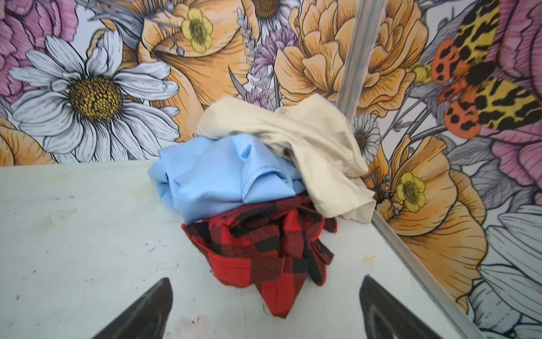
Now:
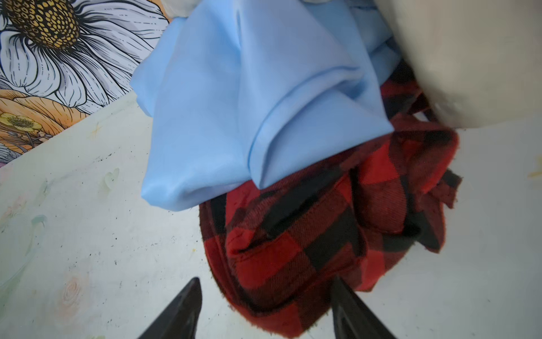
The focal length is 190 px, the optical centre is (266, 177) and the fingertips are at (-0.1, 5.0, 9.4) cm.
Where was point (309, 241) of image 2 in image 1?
[257, 241]
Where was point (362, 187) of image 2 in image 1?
[283, 231]
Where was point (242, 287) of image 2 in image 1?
[221, 245]
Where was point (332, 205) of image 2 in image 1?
[269, 231]
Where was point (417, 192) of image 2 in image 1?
[308, 239]
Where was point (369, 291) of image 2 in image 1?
[284, 317]
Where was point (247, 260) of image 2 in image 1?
[227, 231]
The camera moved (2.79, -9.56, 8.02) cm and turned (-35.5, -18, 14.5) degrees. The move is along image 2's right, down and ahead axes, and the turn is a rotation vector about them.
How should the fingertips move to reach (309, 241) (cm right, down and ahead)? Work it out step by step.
Same point in image 1: (257, 241)
Lens distortion: small
Corrected for the turn = (257, 241) rotated by (35.5, 18, -14.5) degrees = (321, 112)
Disparity in y = 112 - 241 = -129 px
Pixels from centre = 112 - 177 = -65 px
Depth = (focal length * move down - pixels from centre * move ahead) / disparity = (190 * (-9.56) - (-65) * 8.02) / (-129) = (-1816.4 - (-521.3)) / (-129) = -1295.1 / (-129) = 10.0 cm
Right of the camera ≈ 2.3 cm
Down from the camera ≈ 3.2 cm
Offset = (right, down, depth) - fingertips = (2.3, 3.2, 10.0) - (-0.1, 5.0, 9.4) = (2.4, -1.8, 0.6) cm
Between the fingers? maybe
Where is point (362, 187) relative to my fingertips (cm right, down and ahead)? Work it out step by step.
Same point in image 1: (283, 231)
Lens distortion: small
Corrected for the turn = (283, 231) rotated by (35.5, 18, -14.5) degrees = (349, 93)
Disparity in y = 93 - 187 = -94 px
Pixels from centre = 93 - 177 = -84 px
Depth = (focal length * move down - pixels from centre * move ahead) / disparity = (190 * (-9.56) - (-84) * 8.02) / (-94) = (-1816.4 - (-673.68)) / (-94) = -1142.72 / (-94) = 12.2 cm
Right of the camera = (x - centre x) * depth / focal length = (362 - 266) * 12.2 / 190 = 6.2 cm
Down from the camera = (y - centre y) * depth / focal length = (187 - 177) * 12.2 / 190 = 0.6 cm
Offset = (right, down, depth) - fingertips = (6.2, 0.6, 12.2) - (-0.1, 5.0, 9.4) = (6.3, -4.4, 2.8) cm
Between the fingers? no
